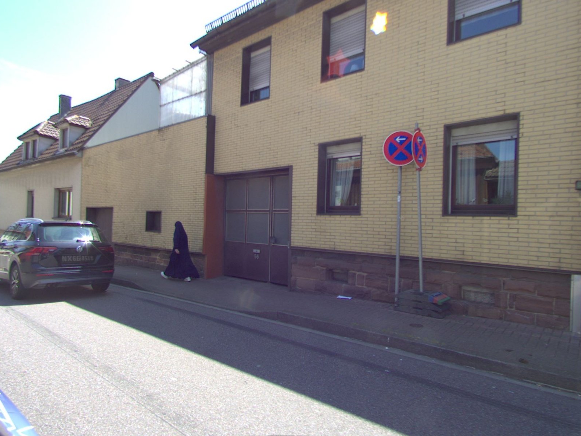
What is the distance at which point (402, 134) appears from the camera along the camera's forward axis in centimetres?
622

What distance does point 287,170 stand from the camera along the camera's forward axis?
27.9ft

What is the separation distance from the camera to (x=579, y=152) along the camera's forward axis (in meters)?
4.82

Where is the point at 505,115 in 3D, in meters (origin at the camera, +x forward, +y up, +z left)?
(5.42, 1.48, -3.18)

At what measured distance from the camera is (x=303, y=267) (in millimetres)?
7809

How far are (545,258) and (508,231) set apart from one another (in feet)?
1.82

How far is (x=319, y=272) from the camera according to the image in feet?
24.8

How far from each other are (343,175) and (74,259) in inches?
221

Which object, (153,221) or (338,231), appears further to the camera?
(153,221)

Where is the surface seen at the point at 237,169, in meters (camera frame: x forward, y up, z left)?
(9.22, 1.20, 1.36)

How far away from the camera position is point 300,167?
25.9ft

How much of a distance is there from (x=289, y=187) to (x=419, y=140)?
3.34m

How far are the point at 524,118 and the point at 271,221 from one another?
555 centimetres

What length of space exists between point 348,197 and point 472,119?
2.88 metres

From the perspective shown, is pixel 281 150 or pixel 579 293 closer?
pixel 579 293

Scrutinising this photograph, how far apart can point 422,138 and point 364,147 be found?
1.22 m

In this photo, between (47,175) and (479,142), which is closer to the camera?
(479,142)

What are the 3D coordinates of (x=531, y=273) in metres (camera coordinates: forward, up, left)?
(5.16, -0.75, -3.37)

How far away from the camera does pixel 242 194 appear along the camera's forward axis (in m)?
9.77

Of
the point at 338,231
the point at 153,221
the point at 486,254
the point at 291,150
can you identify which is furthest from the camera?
the point at 153,221

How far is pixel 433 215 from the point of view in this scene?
238 inches

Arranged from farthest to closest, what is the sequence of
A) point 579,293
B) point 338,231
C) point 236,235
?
point 236,235 → point 338,231 → point 579,293

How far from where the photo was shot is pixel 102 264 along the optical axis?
7.08 meters
